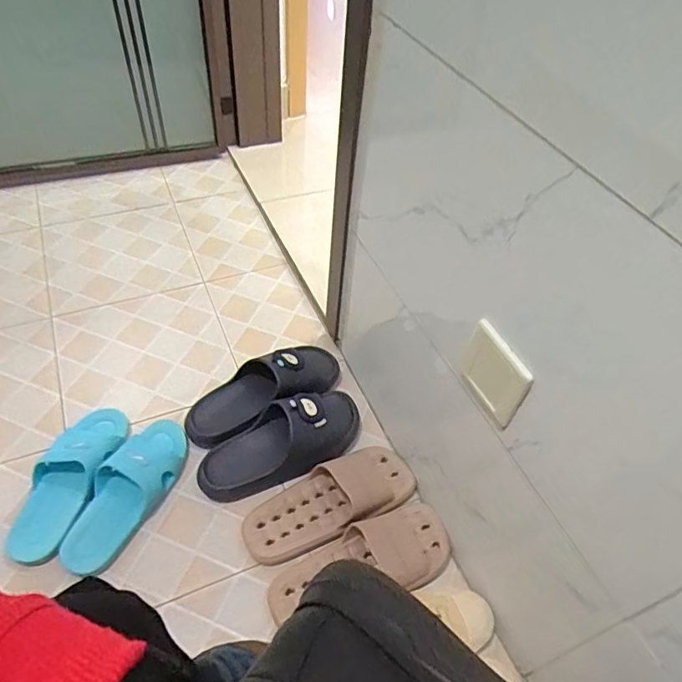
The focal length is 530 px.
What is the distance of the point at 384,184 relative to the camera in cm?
78.0

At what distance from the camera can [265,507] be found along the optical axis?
807mm

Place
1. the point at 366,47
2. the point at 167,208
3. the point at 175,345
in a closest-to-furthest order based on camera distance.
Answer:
the point at 366,47 → the point at 175,345 → the point at 167,208

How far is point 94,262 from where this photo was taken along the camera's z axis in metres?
1.19

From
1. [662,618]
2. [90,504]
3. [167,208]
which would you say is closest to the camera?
[662,618]

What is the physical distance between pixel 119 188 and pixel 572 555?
1305 millimetres

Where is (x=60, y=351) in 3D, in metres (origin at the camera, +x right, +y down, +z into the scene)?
(-0.542, 0.020, 1.019)

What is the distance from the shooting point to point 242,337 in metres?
1.05

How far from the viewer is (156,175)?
139.0 cm

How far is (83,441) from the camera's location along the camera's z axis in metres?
0.84

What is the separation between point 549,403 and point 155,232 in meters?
0.94

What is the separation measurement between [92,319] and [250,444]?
479 mm

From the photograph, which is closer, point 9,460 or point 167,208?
point 9,460

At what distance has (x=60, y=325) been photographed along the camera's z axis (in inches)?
42.16

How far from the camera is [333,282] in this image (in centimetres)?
93.0

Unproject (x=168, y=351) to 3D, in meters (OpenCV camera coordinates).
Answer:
(-0.333, 0.020, 1.017)

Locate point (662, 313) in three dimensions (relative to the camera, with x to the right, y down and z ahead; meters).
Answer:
(0.542, -0.046, 0.889)

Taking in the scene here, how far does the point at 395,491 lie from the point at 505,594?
20.8 centimetres

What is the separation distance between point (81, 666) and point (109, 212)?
126.0 centimetres

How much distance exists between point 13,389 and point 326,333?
0.59 meters

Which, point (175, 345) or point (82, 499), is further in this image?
point (175, 345)

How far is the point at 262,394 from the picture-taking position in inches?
35.22
